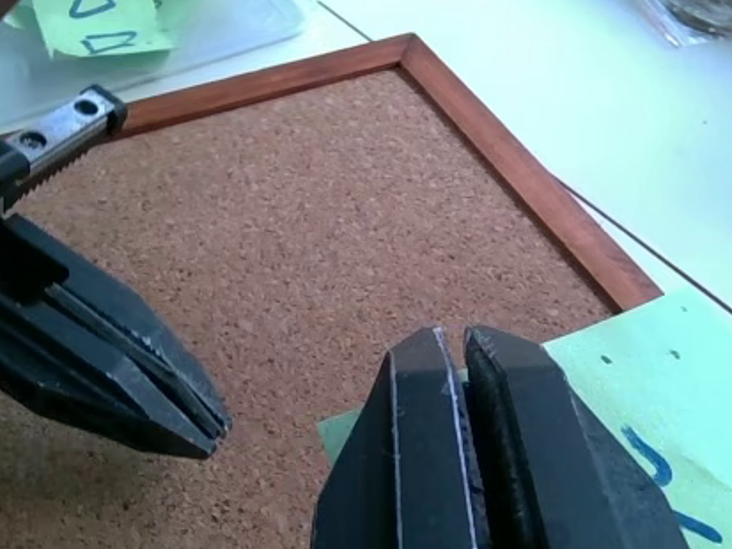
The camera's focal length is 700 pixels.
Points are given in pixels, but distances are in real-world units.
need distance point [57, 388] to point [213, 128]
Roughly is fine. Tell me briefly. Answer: Roughly 15 cm in a straight line.
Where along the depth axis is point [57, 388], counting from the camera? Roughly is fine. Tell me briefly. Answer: Its depth is about 16 cm.
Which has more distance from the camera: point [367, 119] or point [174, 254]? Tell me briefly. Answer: I'd go with point [367, 119].
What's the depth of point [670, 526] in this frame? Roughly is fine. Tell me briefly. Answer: I'd say 6 cm.
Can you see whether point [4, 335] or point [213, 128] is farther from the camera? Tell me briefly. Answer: Looks like point [213, 128].
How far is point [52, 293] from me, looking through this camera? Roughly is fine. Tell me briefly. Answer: Approximately 18 cm.
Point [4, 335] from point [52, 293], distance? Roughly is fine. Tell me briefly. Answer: approx 2 cm
